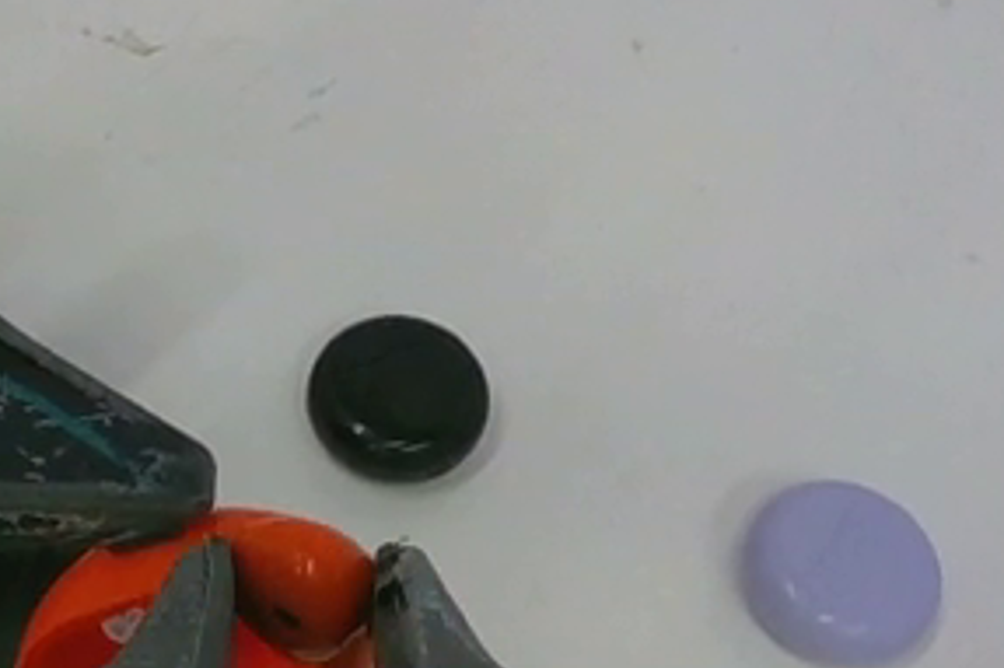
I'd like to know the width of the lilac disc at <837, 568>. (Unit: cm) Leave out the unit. 4.7
